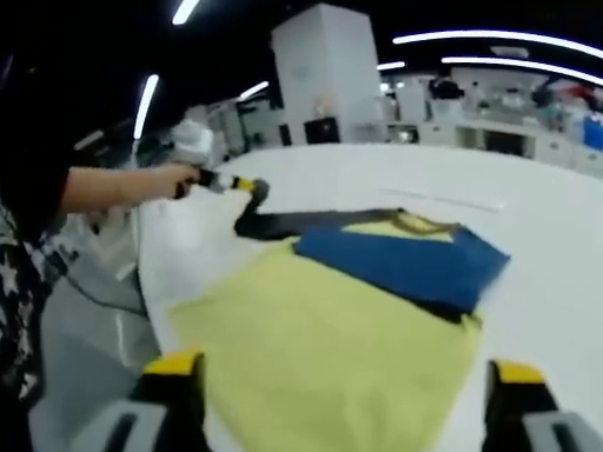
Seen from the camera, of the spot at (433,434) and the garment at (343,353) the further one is the garment at (343,353).
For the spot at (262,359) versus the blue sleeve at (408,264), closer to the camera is the spot at (262,359).
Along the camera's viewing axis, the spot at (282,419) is 16.7 centimeters out.
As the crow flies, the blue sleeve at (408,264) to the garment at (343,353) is 15.7 centimeters.
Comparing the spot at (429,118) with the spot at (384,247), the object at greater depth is the spot at (429,118).
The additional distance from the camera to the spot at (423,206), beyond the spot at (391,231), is 6.5 centimeters.
